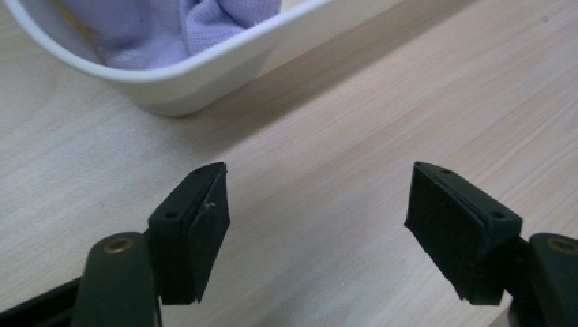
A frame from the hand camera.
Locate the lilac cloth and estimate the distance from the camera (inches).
(x=169, y=26), 4 inches
